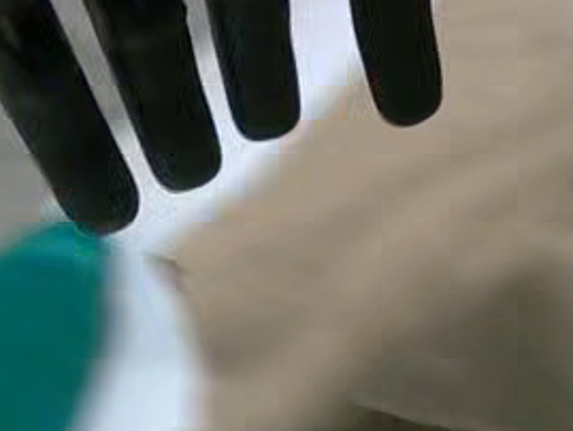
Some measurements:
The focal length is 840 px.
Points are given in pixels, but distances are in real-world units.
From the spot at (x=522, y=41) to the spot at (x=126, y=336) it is 0.252 meters.
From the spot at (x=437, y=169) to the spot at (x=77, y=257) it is 0.221 meters.
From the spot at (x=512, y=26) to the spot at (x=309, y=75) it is 0.168 meters.
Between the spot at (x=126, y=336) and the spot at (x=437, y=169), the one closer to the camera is the spot at (x=437, y=169).
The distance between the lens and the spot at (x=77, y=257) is 0.481 meters.
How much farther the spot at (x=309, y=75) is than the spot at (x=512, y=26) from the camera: 0.138 meters.
